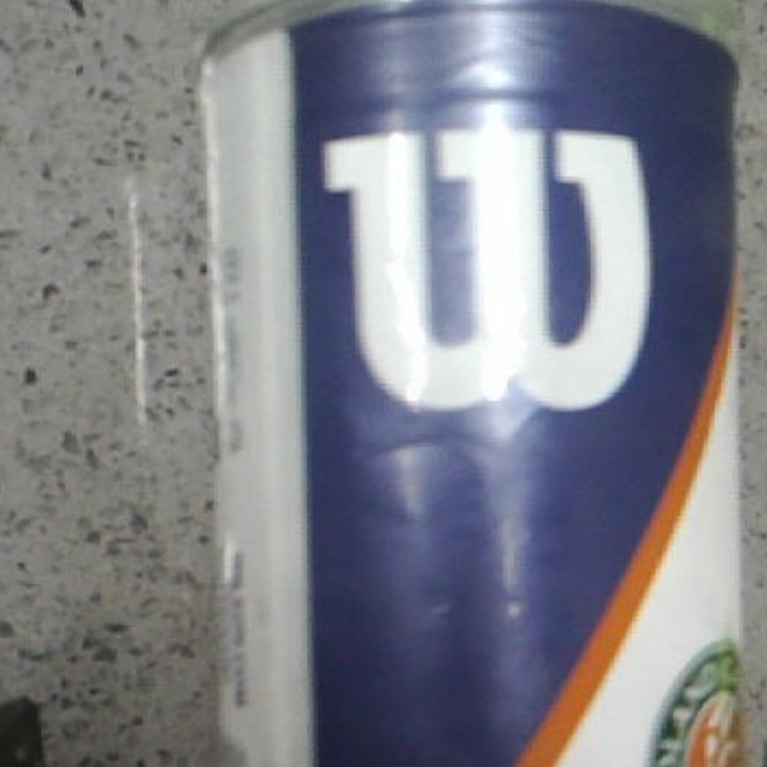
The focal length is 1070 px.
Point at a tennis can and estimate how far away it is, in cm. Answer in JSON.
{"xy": [471, 177], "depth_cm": 8.5}
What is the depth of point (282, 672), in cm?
9.5
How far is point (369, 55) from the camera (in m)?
0.085
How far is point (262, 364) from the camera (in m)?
0.094
